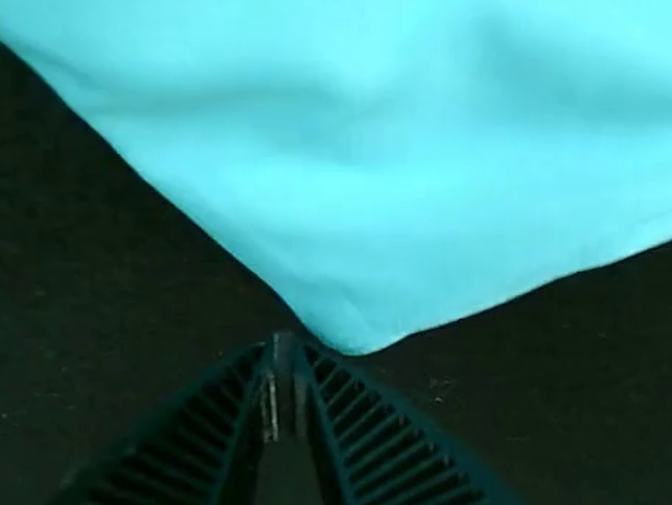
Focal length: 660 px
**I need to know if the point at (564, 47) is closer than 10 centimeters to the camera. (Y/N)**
N

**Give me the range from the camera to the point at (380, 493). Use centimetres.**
9.0

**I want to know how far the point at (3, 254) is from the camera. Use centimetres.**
16.9

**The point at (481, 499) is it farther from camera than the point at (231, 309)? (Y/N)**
N

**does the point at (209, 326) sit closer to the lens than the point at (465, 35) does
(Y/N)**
N

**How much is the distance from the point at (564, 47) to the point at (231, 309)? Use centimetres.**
10.3

